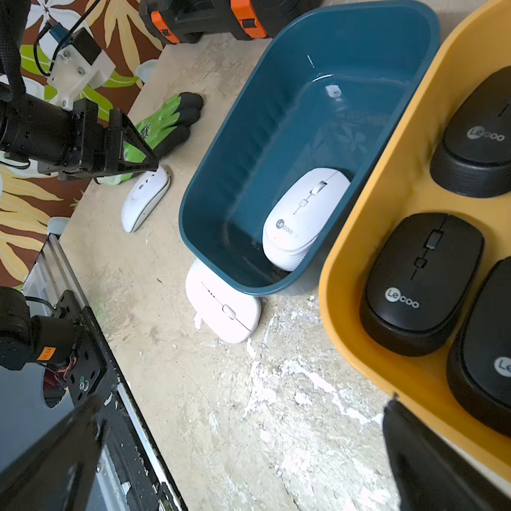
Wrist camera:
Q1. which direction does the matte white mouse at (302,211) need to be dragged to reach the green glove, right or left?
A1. left

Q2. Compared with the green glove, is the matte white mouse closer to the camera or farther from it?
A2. closer

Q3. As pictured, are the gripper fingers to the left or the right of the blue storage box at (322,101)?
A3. left

